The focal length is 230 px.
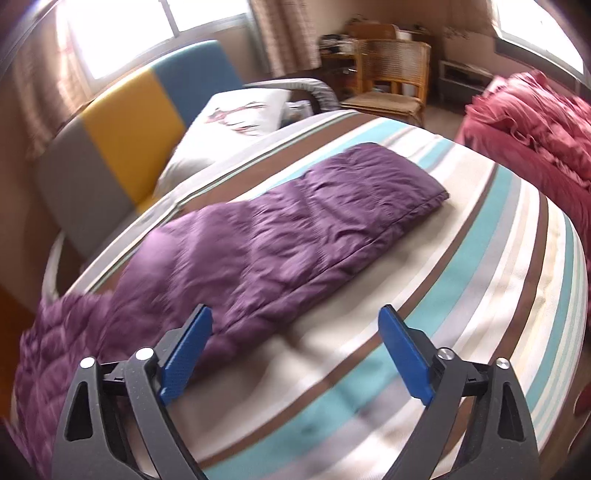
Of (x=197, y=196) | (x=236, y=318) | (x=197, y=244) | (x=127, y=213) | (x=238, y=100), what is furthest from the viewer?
(x=127, y=213)

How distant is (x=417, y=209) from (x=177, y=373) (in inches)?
7.43

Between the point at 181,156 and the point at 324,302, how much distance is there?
578 mm

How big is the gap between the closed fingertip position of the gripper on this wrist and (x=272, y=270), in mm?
34

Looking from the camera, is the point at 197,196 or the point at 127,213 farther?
the point at 127,213

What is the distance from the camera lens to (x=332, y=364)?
0.118m

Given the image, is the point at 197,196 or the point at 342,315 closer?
the point at 342,315

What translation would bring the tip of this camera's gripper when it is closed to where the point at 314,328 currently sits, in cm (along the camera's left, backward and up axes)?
(-1.1, -0.8, -1.5)

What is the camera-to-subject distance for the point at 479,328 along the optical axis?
106mm

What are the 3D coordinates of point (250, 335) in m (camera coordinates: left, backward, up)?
(0.027, -0.130, -0.054)

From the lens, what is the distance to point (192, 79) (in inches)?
29.41

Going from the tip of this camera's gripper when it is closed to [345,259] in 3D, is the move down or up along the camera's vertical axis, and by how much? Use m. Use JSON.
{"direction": "up", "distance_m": 0.028}

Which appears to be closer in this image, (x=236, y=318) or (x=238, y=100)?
(x=236, y=318)

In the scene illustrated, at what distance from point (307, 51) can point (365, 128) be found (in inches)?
47.15

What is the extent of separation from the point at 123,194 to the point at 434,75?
255.3cm

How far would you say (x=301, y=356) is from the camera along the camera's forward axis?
12.6 centimetres

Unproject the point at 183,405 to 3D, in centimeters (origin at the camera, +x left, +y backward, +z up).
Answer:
(7.7, -11.4, -11.0)

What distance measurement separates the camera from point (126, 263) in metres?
0.224

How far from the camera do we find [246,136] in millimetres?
559

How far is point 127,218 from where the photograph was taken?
718 millimetres

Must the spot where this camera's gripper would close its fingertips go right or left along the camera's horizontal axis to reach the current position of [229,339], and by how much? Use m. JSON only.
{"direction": "left", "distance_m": 0.041}

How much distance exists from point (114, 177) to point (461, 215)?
1.081 m

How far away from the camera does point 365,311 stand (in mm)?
137

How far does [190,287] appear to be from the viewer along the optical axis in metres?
0.135

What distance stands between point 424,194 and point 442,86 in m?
2.218

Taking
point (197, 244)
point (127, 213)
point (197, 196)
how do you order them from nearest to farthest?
point (197, 244)
point (197, 196)
point (127, 213)

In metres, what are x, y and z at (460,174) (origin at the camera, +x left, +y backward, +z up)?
(-0.189, -0.201, 0.082)
